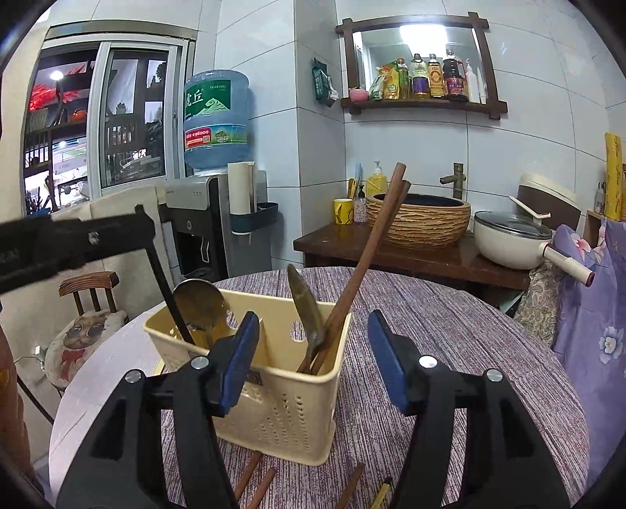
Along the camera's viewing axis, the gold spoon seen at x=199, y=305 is 18 centimeters out.
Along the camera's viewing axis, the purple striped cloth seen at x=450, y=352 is 29 centimeters out.
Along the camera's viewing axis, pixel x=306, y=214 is 91 centimeters out.
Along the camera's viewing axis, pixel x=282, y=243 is 97 centimeters out.
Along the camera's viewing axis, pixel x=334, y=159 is 102 centimeters out.
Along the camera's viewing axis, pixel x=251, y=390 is 13 centimeters out.
